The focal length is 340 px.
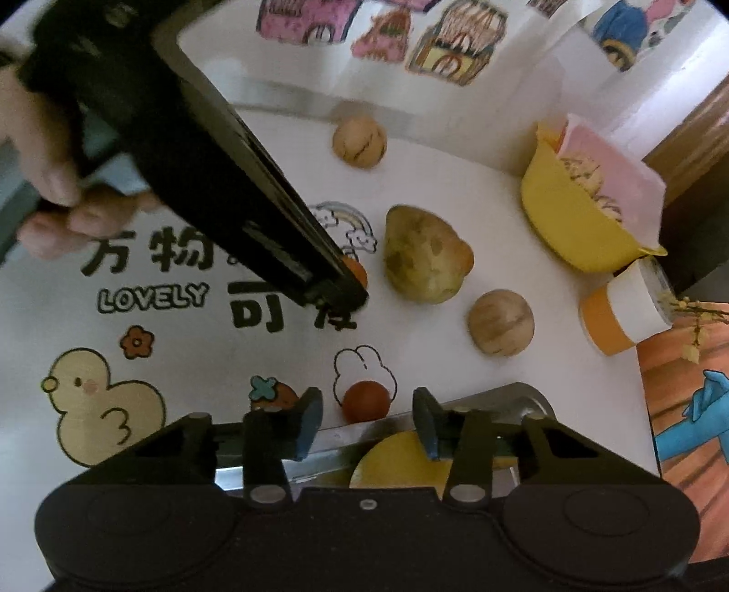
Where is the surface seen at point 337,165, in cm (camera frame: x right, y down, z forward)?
(-2.6, -12.8, 27.2)

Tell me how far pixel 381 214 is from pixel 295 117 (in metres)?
0.134

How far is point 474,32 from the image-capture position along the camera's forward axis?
0.221m

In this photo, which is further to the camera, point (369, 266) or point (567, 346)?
point (567, 346)

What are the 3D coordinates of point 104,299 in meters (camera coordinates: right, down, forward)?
(-0.144, -0.008, 0.145)

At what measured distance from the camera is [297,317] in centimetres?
19.4

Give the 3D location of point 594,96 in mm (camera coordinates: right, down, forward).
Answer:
(298, -286, 305)

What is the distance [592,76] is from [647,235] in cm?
20.8

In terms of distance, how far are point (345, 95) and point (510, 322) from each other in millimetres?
240

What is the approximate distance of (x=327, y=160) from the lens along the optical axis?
0.269m

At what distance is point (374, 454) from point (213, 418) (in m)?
0.079

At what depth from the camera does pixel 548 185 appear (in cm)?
30.9

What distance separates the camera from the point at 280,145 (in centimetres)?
25.4

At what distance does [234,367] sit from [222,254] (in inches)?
2.78

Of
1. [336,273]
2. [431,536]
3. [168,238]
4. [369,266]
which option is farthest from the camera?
[369,266]

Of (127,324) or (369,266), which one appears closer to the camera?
(127,324)

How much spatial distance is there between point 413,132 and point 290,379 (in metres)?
0.299

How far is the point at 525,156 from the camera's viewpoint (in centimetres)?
39.9

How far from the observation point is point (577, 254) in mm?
327

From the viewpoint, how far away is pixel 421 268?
20.0 cm

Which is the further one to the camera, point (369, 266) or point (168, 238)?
point (369, 266)

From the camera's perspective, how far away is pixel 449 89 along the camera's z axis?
28.4 cm

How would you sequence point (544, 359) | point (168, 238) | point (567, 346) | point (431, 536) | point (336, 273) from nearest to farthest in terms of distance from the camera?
point (431, 536) → point (336, 273) → point (168, 238) → point (544, 359) → point (567, 346)
